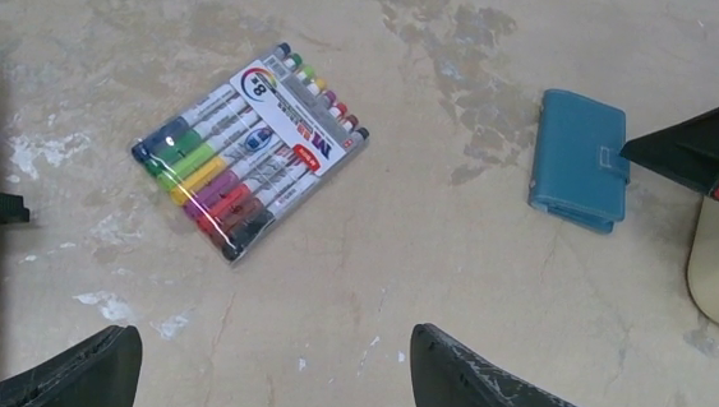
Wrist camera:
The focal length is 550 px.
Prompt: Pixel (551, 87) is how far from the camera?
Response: 0.499 m.

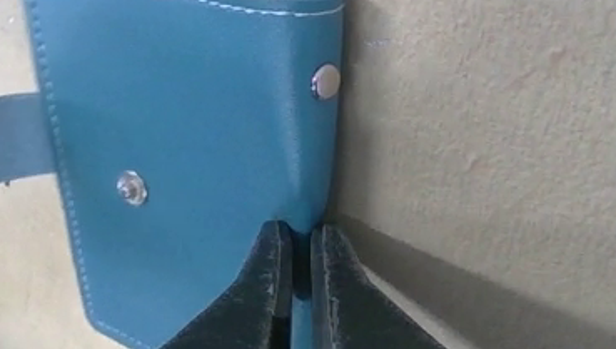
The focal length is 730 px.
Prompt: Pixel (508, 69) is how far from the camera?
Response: 0.114 m.

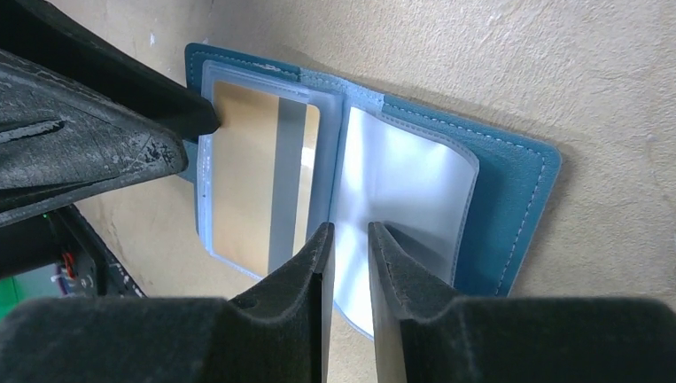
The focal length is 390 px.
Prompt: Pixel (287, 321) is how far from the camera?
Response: 0.053 m.

